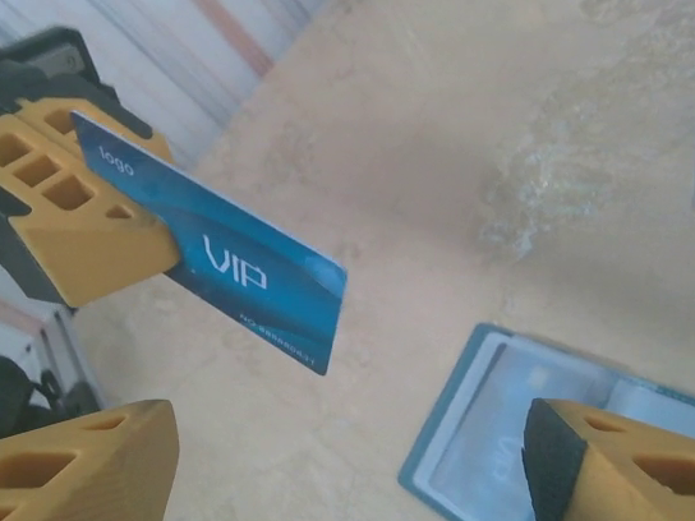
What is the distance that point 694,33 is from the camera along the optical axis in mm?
330

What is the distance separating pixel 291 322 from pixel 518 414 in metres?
0.170

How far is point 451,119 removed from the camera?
1.423ft

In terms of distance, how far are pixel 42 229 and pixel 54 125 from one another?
0.041m

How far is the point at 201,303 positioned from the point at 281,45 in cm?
50.1

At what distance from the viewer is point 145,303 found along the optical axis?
584 mm

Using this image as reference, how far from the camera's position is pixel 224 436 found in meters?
0.392

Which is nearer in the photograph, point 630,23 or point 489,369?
point 489,369

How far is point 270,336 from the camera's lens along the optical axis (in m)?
0.150

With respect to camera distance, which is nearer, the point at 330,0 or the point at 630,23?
the point at 630,23

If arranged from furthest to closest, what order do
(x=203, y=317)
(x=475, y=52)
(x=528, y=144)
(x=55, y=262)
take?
(x=203, y=317)
(x=475, y=52)
(x=528, y=144)
(x=55, y=262)

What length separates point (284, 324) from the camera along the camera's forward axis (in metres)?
0.140

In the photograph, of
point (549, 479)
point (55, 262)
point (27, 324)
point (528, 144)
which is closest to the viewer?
point (549, 479)

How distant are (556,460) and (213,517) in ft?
1.100

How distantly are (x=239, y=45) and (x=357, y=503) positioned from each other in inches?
27.53

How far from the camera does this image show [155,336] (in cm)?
53.2

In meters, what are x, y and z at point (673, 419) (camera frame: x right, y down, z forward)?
(0.145, 0.070, 0.223)

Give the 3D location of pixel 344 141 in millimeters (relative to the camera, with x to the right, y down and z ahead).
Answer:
(-3, -124, 518)

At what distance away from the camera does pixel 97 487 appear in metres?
0.068

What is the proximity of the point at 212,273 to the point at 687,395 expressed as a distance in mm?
216

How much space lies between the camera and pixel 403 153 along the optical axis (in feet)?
1.468

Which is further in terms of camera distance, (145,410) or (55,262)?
(55,262)

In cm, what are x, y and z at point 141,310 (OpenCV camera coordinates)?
(-23.8, 5.8, 58.1)
